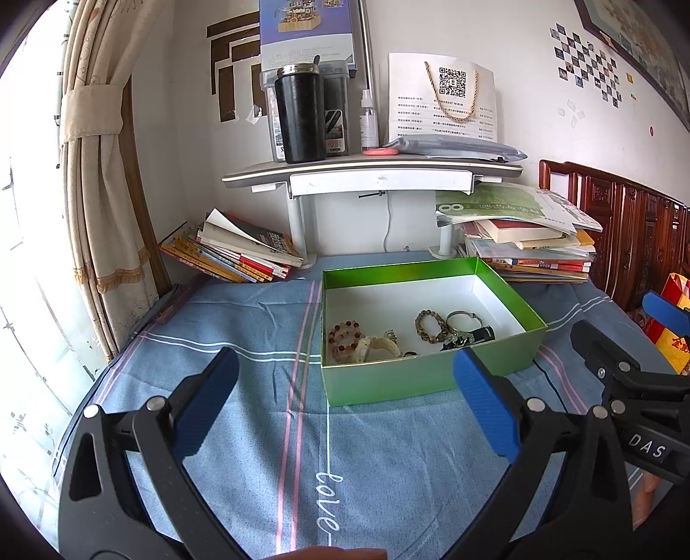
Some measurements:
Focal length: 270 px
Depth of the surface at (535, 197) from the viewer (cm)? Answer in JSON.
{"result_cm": 41.4}

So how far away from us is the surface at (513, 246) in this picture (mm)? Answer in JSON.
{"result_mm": 419}

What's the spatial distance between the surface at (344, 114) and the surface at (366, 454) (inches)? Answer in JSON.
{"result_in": 19.4}

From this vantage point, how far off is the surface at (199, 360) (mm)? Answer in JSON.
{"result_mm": 348}

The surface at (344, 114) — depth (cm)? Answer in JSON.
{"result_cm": 40.2}

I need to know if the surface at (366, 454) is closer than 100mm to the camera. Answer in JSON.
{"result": false}

